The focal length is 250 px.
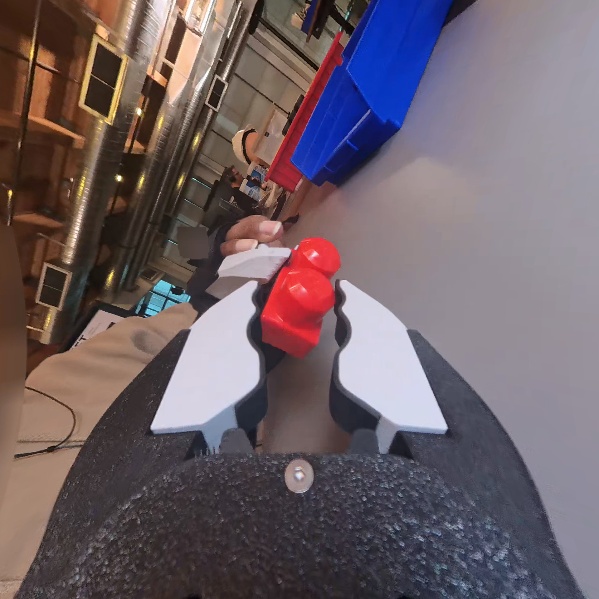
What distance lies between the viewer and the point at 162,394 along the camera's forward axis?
0.070 metres

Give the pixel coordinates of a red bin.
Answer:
(301, 123)

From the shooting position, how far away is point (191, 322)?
466 millimetres

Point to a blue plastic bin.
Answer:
(363, 97)

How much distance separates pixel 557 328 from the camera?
0.344ft

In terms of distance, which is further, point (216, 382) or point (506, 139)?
point (506, 139)

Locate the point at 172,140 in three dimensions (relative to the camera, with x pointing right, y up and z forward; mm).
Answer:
(-2397, 3006, 4762)

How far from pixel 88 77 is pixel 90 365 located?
376.6 centimetres

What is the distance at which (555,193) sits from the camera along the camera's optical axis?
0.129 meters

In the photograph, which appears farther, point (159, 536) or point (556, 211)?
point (556, 211)

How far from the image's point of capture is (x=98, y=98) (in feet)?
8.854

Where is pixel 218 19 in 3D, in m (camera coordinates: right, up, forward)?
(-1.505, 5.219, 4.690)

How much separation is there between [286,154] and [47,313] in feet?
15.706

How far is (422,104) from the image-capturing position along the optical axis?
315 mm

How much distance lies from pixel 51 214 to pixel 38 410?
4785 mm

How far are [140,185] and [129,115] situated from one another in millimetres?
1837

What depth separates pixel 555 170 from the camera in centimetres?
13.4

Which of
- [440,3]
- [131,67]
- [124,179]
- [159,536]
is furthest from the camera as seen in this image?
[124,179]

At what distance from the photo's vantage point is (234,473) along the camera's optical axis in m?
0.050
